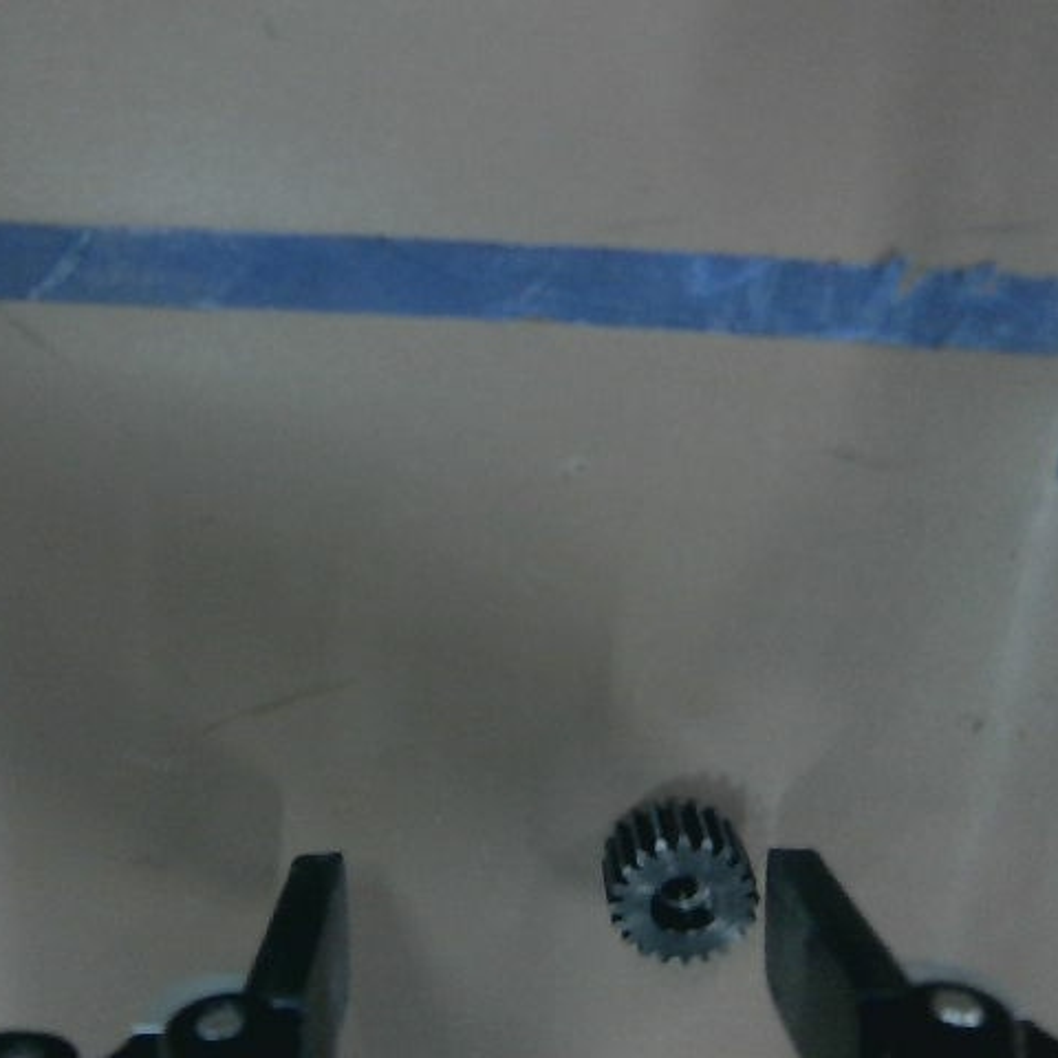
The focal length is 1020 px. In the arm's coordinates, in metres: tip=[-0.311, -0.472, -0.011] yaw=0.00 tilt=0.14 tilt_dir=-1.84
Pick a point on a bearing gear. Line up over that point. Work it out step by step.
Bearing gear: pixel (679, 882)
Going straight down, the gripper lands at: (552, 899)
Gap right in the image ≈ 0.018 m
Gap up in the image ≈ 0.008 m
Image right, in the arm's axes = (cos(yaw), sin(yaw)) = (cos(0.00), sin(0.00)) = (1.000, 0.000)
Image up, in the arm's axes = (-sin(yaw), cos(yaw)) = (0.000, 1.000)
Move = gap right · image right + gap up · image up = 0.018 · (1.000, 0.000) + 0.008 · (0.000, 1.000) = (0.018, 0.008) m
New position = tip + move = (-0.311, -0.472) + (0.018, 0.008) = (-0.293, -0.464) m
Length of the move = √(0.018² + 0.008²) = 0.01970 m
Lined up already (within 0.02 m)? 0.01970 < 0.02, so yes
